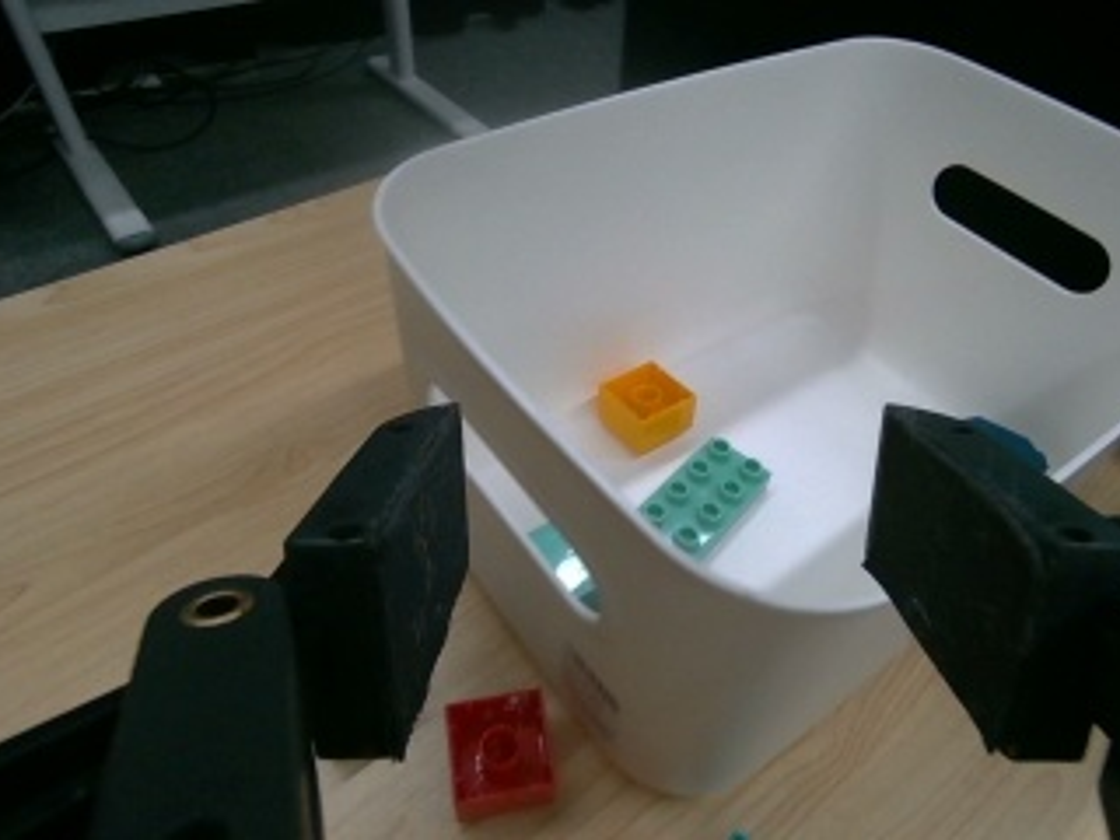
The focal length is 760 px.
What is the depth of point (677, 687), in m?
0.178
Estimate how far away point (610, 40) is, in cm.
218.4
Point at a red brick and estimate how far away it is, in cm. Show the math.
Pixel: (502, 754)
Opposite edges: (452, 764), (552, 744)
Size in pixels = √((552 - 452)² + (764 - 744)²) = 102 px
Physical size ≈ 3.2 cm
Depth = focal length · physical size / size in pixels = 760 · 3.2 / 102 = 23.8 cm
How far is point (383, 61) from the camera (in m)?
1.921
